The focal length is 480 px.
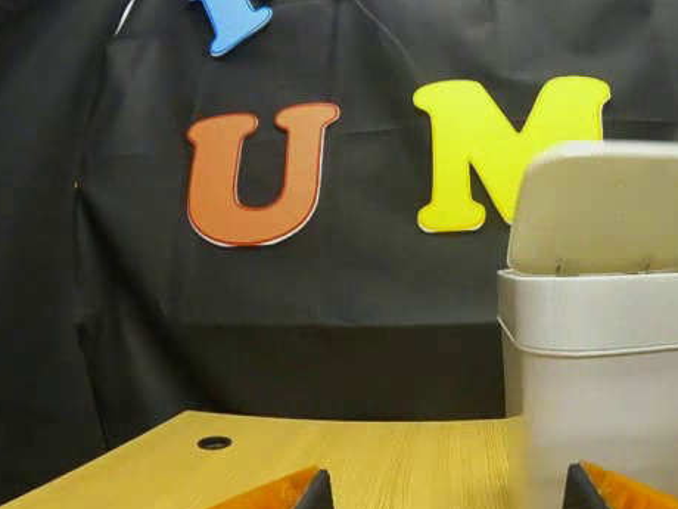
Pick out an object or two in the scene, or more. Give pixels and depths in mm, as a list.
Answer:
- bin [652, 388]: 192 mm

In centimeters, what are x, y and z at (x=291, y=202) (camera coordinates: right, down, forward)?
(-8.3, -9.8, 78.9)

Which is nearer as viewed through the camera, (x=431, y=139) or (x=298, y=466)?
(x=298, y=466)

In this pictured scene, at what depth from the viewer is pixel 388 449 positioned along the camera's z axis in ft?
1.871

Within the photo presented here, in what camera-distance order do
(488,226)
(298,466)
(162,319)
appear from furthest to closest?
1. (162,319)
2. (488,226)
3. (298,466)

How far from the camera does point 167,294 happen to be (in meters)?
0.810

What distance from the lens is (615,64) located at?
0.672 m

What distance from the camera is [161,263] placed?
2.682 feet

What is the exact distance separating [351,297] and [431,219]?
186mm

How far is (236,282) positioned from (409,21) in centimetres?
61.0

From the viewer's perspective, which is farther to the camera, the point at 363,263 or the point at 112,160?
the point at 112,160

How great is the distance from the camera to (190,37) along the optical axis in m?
0.871

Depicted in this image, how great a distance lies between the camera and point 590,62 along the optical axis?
2.256ft

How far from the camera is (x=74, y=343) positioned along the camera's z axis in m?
0.784

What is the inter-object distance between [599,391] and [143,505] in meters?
0.480

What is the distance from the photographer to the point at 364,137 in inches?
30.38

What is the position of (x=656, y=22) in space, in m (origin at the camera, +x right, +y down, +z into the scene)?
(0.562, -0.525, 0.645)

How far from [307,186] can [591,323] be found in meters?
0.634
